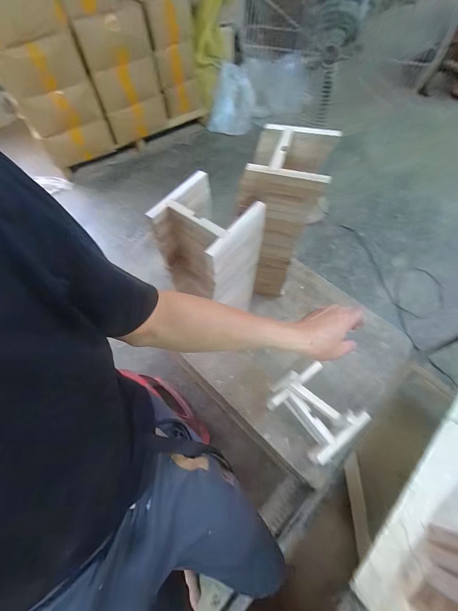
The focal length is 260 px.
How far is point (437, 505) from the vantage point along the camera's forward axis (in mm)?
390

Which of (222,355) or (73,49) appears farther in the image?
(73,49)

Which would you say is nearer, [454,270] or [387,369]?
[387,369]

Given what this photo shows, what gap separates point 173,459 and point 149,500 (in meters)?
0.08

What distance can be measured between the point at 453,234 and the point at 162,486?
192.1 centimetres

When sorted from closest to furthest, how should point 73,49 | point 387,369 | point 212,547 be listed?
1. point 212,547
2. point 387,369
3. point 73,49

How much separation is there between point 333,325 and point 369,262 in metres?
1.16

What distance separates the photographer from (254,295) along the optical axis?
84.1 centimetres

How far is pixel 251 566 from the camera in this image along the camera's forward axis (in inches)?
17.87

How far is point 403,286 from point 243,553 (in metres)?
1.31

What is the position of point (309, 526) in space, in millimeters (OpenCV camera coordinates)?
(283, 770, 912)

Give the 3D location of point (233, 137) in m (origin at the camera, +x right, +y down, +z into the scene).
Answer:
(0.042, -1.454, 2.257)

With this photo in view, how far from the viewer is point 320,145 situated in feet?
1.82

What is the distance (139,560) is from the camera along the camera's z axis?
1.409 ft

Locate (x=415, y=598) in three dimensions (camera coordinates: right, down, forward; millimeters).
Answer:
(243, 382, 340)

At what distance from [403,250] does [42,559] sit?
67.02 inches

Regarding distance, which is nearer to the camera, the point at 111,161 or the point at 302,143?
the point at 302,143

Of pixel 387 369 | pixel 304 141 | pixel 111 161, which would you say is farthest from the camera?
pixel 111 161

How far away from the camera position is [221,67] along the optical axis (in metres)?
2.18

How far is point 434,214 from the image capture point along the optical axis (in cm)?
161.4

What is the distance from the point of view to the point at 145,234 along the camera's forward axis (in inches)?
65.38

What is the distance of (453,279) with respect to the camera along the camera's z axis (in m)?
1.35

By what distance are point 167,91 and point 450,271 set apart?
2.10 meters
